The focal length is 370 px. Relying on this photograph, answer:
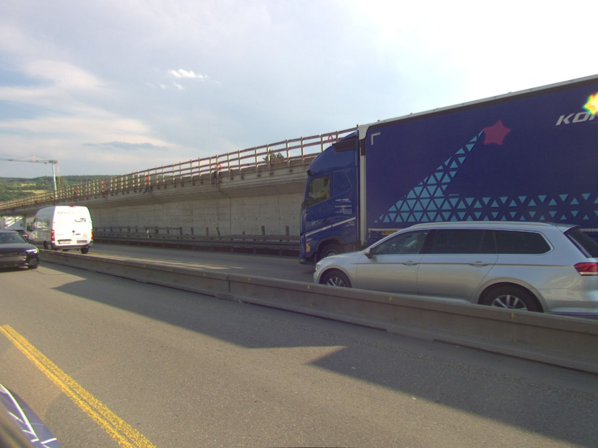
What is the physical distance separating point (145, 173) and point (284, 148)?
56.1 ft

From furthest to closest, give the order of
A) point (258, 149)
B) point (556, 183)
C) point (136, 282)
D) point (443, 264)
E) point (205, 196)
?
point (205, 196) > point (258, 149) > point (136, 282) > point (556, 183) > point (443, 264)

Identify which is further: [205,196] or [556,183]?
[205,196]

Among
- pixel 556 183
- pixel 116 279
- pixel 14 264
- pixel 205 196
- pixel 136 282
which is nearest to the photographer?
pixel 556 183

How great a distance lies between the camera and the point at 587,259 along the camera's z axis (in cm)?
408

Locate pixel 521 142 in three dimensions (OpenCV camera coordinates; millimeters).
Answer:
(4376, -1556, 7163)

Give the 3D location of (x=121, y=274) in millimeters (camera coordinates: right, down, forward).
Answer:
(-5227, 1440, 11224)

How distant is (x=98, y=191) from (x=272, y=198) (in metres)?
26.5

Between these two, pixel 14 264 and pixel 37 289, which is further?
pixel 14 264

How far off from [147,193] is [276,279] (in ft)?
86.0

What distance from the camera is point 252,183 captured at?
2301cm

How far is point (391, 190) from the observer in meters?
9.13

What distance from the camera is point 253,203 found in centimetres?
2460

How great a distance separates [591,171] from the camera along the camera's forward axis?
642 centimetres

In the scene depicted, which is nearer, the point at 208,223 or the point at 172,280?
the point at 172,280

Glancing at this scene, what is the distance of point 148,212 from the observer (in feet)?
115

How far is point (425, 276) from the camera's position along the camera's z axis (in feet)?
17.3

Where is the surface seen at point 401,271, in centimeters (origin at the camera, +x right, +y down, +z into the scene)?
(155, 71, 557)

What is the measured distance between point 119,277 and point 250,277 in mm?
4161

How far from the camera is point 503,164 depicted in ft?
24.2

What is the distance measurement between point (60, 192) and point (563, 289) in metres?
57.9

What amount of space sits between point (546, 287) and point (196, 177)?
84.0ft

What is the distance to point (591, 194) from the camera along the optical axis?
6.39m
